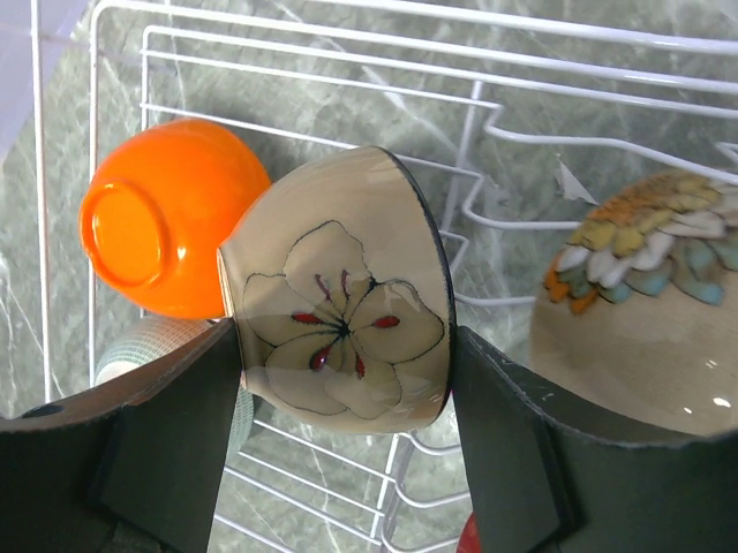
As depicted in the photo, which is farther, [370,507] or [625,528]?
[370,507]

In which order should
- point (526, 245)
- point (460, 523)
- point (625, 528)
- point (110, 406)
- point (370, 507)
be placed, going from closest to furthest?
point (625, 528) → point (110, 406) → point (526, 245) → point (460, 523) → point (370, 507)

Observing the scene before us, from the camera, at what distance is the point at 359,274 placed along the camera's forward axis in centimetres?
12.9

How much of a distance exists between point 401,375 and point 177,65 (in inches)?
9.86

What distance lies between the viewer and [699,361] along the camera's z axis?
11.7 centimetres

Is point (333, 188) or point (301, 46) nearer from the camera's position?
point (333, 188)

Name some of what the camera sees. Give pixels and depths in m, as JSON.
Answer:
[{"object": "pale blue-green bowl", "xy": [150, 346], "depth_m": 0.266}, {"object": "orange bowl", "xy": [162, 230], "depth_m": 0.211}]

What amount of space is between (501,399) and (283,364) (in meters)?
0.068

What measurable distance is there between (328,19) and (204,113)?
0.096 m

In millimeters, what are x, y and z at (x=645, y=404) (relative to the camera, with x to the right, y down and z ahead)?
(79, 36, 128)

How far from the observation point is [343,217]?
0.438ft

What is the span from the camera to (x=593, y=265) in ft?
0.468

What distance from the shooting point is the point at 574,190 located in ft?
0.722

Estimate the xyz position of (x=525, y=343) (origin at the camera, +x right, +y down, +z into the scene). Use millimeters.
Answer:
(86, 35, 246)

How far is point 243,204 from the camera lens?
22.9 centimetres

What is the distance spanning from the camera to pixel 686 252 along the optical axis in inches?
4.86

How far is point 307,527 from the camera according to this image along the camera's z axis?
33.0cm

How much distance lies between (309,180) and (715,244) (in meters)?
0.118
